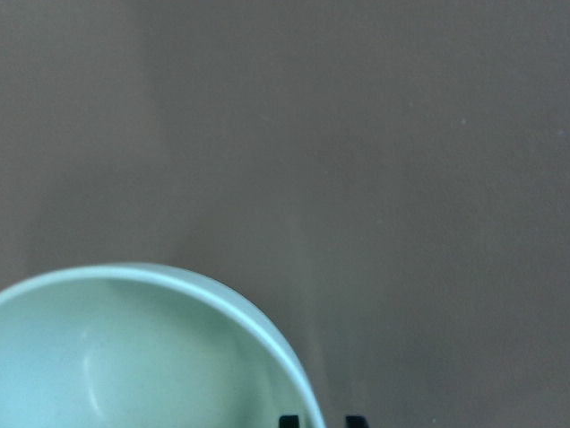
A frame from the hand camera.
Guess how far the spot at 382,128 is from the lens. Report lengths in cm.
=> 14.1 cm
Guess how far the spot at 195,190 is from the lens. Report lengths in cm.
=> 16.7 cm
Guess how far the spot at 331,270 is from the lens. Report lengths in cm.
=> 15.6 cm
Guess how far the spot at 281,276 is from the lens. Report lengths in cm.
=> 16.3 cm
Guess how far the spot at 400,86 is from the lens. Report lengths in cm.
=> 13.7 cm
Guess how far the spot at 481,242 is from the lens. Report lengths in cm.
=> 13.8 cm
